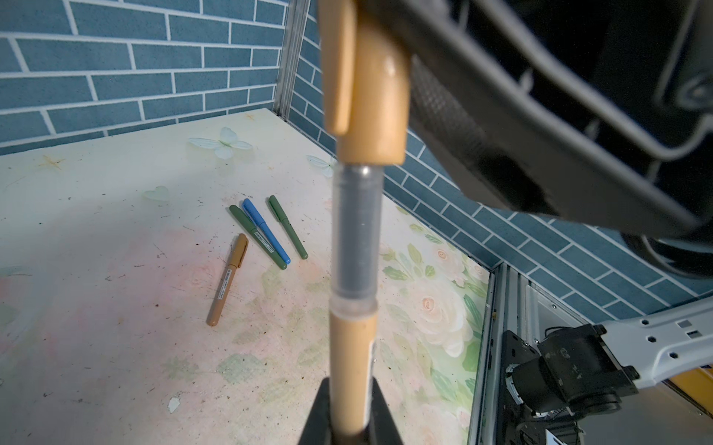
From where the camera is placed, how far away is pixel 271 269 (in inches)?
14.84

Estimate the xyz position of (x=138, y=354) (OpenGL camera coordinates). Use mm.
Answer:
(-216, -107, -258)

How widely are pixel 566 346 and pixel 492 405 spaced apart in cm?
12.8

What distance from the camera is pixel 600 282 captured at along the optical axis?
0.554 metres

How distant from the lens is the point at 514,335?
47.9 cm

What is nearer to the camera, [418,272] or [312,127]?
[418,272]

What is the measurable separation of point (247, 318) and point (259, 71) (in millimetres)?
563

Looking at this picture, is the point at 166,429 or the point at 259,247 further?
the point at 259,247

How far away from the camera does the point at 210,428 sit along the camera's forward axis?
0.799 feet

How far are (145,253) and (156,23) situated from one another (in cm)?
34.3

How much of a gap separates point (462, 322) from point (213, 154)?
1.839ft

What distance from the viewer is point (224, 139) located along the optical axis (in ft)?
1.729

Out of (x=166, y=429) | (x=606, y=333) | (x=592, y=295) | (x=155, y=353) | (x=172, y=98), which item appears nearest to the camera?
(x=166, y=429)

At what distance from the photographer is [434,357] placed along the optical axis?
0.390m

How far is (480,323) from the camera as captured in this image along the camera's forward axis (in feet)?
1.560

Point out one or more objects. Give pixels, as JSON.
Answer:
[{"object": "tan-gold pen cap", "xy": [370, 96]}]

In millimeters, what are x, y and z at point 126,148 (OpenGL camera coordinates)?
(-367, 149, -416)

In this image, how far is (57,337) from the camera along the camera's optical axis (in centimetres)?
24.3
